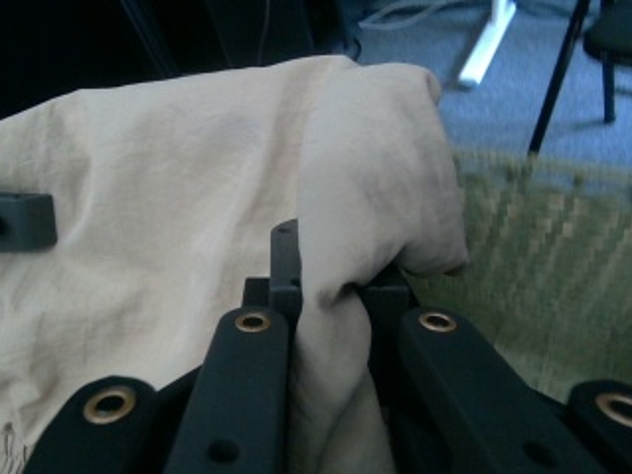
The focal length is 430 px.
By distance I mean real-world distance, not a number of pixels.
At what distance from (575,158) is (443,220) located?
1224 mm

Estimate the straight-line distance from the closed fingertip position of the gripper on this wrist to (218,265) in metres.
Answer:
0.045

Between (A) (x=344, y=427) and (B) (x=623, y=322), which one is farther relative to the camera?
(B) (x=623, y=322)

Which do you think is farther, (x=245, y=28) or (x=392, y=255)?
(x=245, y=28)

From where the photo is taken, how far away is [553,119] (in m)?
1.237

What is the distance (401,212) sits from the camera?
8.8cm

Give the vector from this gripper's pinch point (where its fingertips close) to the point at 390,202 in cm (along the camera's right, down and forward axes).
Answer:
(1.6, -1.3, -2.6)

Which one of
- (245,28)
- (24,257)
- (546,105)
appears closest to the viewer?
(24,257)

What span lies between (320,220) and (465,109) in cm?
139.2

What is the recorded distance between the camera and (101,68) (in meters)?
1.358

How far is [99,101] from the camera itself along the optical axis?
176mm

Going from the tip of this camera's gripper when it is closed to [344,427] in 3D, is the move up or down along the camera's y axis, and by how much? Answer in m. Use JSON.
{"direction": "down", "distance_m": 0.026}

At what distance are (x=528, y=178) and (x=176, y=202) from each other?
0.160m

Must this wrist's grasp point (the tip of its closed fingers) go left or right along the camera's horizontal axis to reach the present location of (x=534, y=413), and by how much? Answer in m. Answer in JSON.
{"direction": "right", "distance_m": 0.028}

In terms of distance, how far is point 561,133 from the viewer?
3.928ft

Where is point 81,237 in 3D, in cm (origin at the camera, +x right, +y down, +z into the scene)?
(-9.4, 0.0, 16.5)

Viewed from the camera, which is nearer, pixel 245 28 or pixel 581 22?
pixel 581 22

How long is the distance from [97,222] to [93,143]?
0.034m

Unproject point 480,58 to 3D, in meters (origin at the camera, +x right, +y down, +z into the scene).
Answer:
(0.530, -0.580, 1.436)

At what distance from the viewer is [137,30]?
1.328 metres

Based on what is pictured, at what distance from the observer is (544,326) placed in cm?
26.3

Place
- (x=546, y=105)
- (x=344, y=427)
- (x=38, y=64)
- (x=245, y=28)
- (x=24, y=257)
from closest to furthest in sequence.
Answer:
(x=344, y=427) < (x=24, y=257) < (x=546, y=105) < (x=38, y=64) < (x=245, y=28)

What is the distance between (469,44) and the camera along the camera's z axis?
156.6 cm

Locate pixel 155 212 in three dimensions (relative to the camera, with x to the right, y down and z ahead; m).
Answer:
(-0.062, -0.010, 0.161)

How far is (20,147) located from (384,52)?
1.700 metres

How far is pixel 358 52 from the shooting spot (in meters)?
1.717

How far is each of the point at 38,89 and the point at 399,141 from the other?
1.446 m
